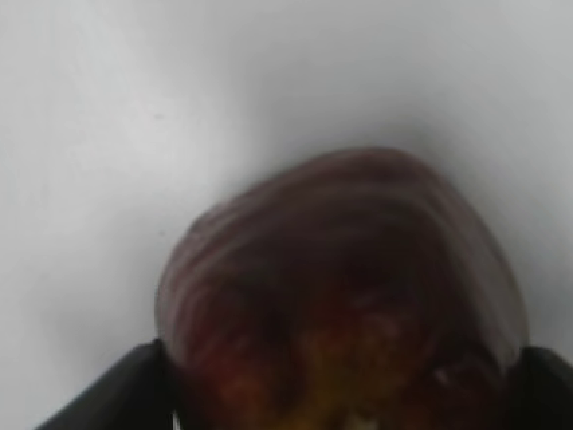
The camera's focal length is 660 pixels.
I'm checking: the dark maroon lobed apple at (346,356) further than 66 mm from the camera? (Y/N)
Y

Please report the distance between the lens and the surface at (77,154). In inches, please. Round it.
Roughly 6 in from the viewpoint.

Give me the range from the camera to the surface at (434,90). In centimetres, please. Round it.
Maybe 15 cm.

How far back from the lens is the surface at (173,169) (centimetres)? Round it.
I'd say 15 cm.

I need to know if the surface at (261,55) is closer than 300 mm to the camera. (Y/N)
Y

